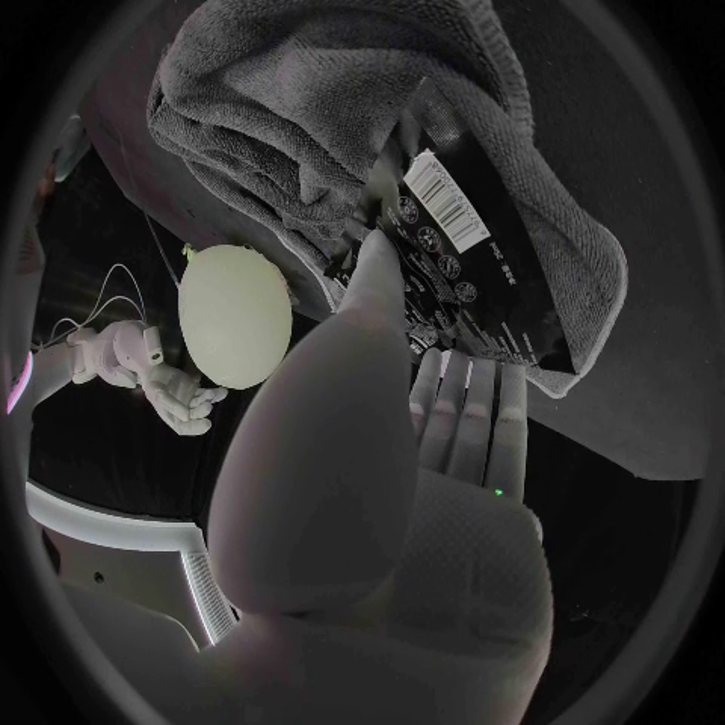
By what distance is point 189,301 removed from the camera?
0.195 metres

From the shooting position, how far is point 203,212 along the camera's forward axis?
20.5 centimetres

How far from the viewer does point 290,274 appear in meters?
0.273

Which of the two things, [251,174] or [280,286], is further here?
[280,286]

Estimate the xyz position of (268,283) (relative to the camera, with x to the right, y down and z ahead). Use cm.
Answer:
(-12.6, -8.4, 24.4)

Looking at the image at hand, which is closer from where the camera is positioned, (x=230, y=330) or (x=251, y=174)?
(x=251, y=174)

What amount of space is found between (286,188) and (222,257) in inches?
7.31

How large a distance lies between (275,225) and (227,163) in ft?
0.210

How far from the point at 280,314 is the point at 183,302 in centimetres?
13.2

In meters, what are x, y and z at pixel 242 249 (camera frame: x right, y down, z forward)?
(-0.162, -0.120, 0.229)

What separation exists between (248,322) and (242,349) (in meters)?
0.029

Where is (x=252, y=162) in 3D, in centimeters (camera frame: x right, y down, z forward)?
(-5.3, -7.7, 7.2)

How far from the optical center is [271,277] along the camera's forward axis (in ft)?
0.821

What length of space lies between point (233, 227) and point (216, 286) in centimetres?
6.6

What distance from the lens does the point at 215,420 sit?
1138mm

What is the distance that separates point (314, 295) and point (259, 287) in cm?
9.3

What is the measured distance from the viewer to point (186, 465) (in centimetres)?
101.3

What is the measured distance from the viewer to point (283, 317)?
26.7 cm

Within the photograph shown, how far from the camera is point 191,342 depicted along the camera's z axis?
209mm

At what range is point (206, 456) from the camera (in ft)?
3.658
